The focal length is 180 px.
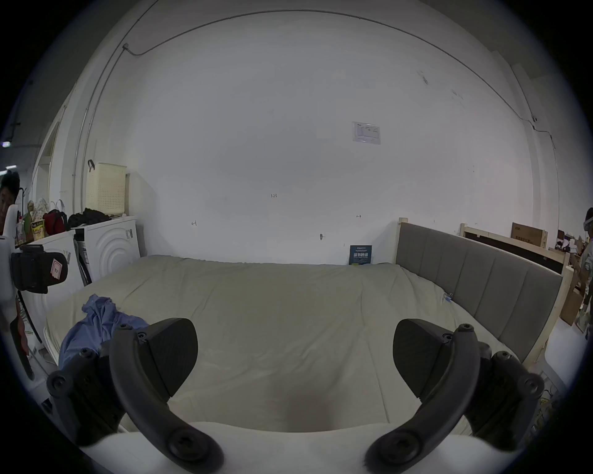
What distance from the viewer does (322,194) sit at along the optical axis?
118.6 centimetres

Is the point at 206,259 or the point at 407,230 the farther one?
the point at 206,259

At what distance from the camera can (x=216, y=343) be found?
440 mm

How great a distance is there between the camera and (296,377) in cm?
35.0

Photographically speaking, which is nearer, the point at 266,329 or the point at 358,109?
the point at 266,329

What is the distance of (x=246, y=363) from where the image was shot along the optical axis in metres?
0.383

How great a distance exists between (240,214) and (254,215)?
0.348 feet

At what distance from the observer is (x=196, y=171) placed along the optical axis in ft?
3.764

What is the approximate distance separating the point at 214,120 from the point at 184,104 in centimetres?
41.6

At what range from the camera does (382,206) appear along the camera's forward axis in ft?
3.916

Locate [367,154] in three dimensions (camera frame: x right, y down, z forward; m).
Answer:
(0.517, -0.607, 1.126)

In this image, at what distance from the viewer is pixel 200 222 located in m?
1.219

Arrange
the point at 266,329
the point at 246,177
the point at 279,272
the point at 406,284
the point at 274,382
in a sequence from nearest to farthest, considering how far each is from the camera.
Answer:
the point at 274,382
the point at 266,329
the point at 406,284
the point at 279,272
the point at 246,177

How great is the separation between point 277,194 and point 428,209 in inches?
48.35

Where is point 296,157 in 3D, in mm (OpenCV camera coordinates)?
(1, -554, 1137)

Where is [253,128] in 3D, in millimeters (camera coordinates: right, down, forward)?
(-313, -794, 1093)

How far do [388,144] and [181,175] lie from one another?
5.365 ft

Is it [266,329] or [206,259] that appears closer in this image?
[266,329]

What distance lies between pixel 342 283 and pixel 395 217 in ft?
2.409

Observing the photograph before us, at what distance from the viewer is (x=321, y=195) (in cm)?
118.7

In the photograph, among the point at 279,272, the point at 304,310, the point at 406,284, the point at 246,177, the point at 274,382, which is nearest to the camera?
the point at 274,382

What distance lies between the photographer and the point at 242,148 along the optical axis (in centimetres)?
112.1

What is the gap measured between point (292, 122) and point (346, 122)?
1.300 ft
